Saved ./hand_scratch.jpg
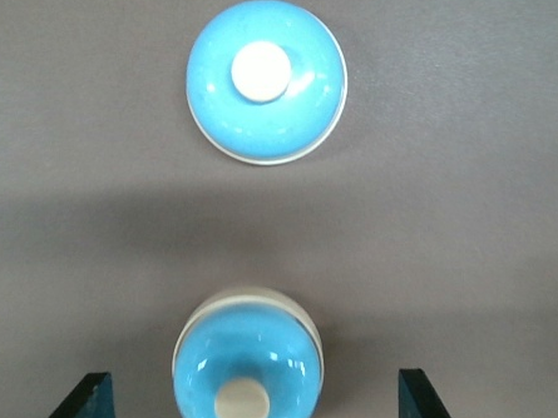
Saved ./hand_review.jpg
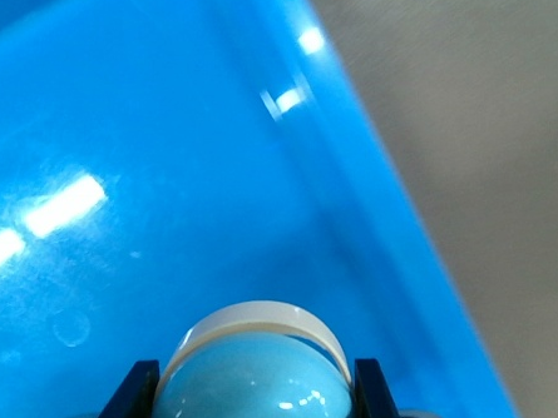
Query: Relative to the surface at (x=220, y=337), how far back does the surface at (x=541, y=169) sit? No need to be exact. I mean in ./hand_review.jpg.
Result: The surface at (x=541, y=169) is farther by 2 inches.
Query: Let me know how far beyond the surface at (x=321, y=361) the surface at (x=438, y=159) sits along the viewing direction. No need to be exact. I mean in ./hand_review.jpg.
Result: It's 2 inches farther away.
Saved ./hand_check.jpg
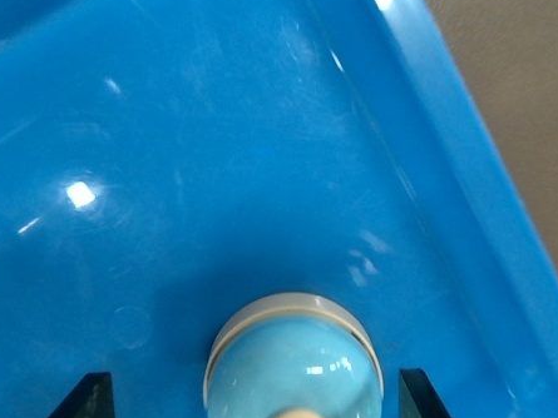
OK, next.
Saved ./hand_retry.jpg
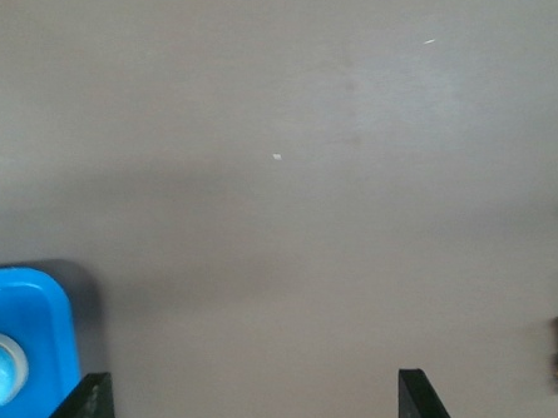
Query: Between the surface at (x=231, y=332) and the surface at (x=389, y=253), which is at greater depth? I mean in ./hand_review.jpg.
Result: The surface at (x=389, y=253).
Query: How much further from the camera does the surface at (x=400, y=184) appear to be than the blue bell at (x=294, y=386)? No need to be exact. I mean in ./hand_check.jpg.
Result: 1 inch.
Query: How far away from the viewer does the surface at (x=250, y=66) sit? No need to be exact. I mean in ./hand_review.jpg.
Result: It's 7 inches away.
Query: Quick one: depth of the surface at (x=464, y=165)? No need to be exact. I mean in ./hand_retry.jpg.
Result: I'd say 17 inches.
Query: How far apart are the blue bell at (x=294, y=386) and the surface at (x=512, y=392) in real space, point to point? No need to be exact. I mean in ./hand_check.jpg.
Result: The distance is about 4 inches.
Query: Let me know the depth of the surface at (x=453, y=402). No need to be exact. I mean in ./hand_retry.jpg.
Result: That's 18 inches.
